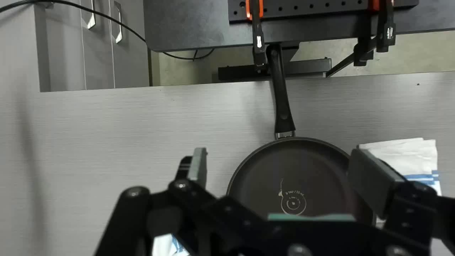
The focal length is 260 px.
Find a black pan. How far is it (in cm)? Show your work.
Position in the image: (289, 180)
Endpoints: (227, 193), (314, 138)
Apparent size = √((314 − 227)² + (193 − 138)²) = 103 px
Physical size ≈ 22.3 cm
Distance = focal length × physical size ÷ apparent size = 260 × 22.3 ÷ 103 = 56.3 cm
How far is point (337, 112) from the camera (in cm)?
59.1
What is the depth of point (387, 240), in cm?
7.7
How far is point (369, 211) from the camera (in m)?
0.574
